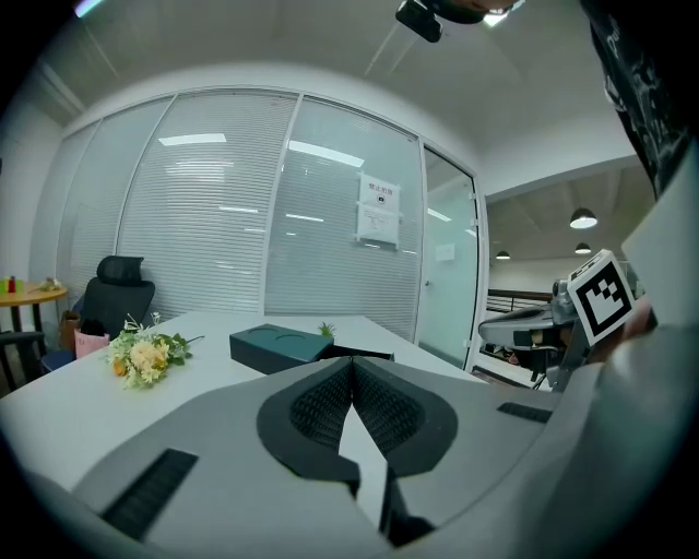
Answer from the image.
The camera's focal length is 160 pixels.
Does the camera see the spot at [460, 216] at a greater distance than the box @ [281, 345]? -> Yes
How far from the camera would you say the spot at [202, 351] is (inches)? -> 14.2
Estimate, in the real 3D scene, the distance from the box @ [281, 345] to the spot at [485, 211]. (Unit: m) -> 2.499
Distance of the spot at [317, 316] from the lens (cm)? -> 95.7
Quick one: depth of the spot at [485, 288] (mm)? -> 1618
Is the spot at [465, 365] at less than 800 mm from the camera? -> No
